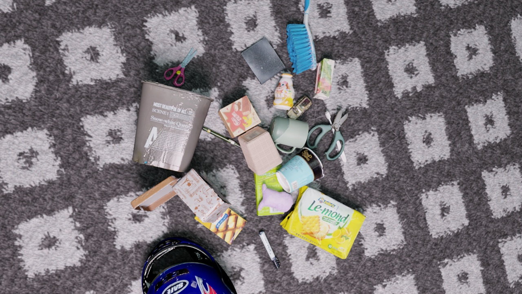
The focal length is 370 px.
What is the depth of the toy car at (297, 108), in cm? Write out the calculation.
Edges: (288, 117), (309, 98)
Physical size ≈ 8.9 cm
Apparent size = √((309 − 288)² + (117 − 98)²) = 28 px
Distance = focal length × physical size ÷ apparent size = 370 × 8.9 ÷ 28 = 117.6 cm
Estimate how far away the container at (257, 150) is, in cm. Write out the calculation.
Edges: (248, 130), (268, 171)
Physical size ≈ 13.6 cm
Apparent size = √((268 − 248)² + (171 − 130)²) = 46 px
Distance = focal length × physical size ÷ apparent size = 370 × 13.6 ÷ 46 = 109.4 cm
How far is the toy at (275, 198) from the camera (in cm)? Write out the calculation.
Edges: (262, 197), (293, 203)
Physical size ≈ 9.7 cm
Apparent size = √((293 − 262)² + (203 − 197)²) = 32 px
Distance = focal length × physical size ÷ apparent size = 370 × 9.7 ÷ 32 = 112.2 cm
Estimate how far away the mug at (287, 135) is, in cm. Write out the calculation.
Edges: (269, 131), (308, 131)
Physical size ≈ 12.1 cm
Apparent size = 308 − 269 = 39 px
Distance = focal length × physical size ÷ apparent size = 370 × 12.1 ÷ 39 = 114.8 cm
